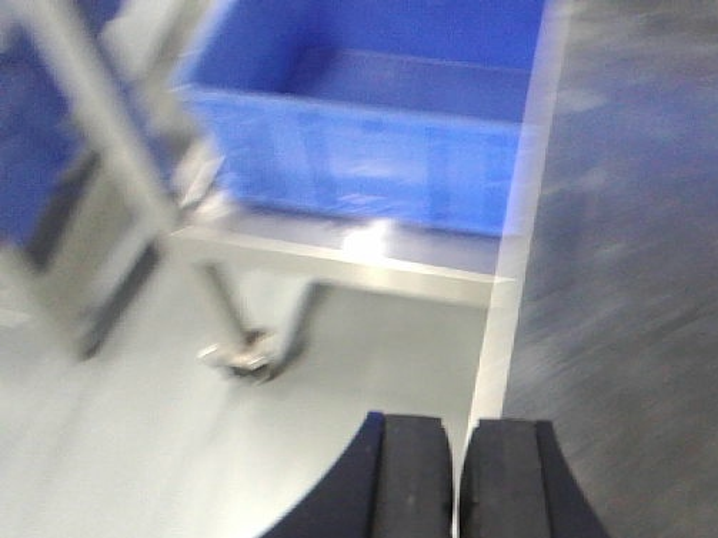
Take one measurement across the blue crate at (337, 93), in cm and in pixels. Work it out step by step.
Actual size ≈ 44.8 cm
Edges: (177, 73), (522, 118)
Size in pixels = √((522 - 177)² + (118 - 73)²) = 348 px
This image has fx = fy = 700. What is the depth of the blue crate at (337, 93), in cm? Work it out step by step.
Distance from the camera = focal length × actual size / size in pixels = 700 × 44.8 / 348 = 90.1 cm
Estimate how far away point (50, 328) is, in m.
1.165
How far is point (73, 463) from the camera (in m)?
1.146
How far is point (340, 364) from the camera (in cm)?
123.9
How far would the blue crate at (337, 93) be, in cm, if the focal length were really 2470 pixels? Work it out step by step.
Distance from the camera = focal length × actual size / size in pixels = 2470 × 44.8 / 348 = 318.0 cm
